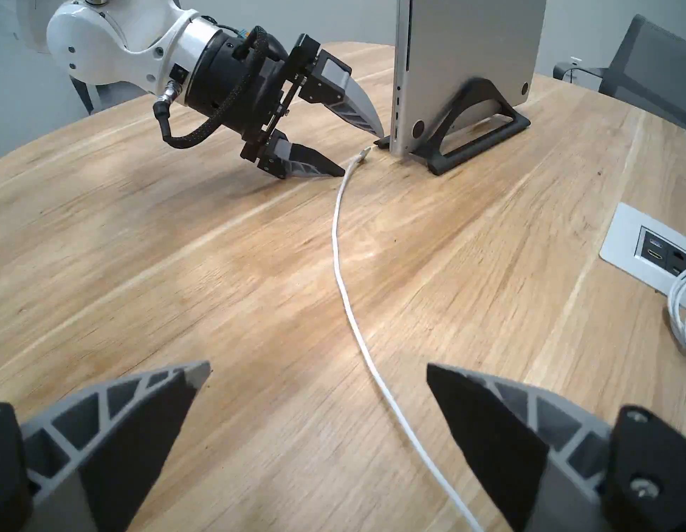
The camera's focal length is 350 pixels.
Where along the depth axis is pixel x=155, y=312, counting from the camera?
9.4 in from the camera.

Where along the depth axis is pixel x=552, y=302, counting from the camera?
9.9 in from the camera.

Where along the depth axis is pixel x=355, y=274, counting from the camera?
10.6 in from the camera.

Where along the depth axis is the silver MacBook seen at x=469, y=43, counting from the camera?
13.9 in from the camera.

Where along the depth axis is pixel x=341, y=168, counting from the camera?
14.8 in from the camera.

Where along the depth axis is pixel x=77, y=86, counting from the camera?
43.8 in from the camera.

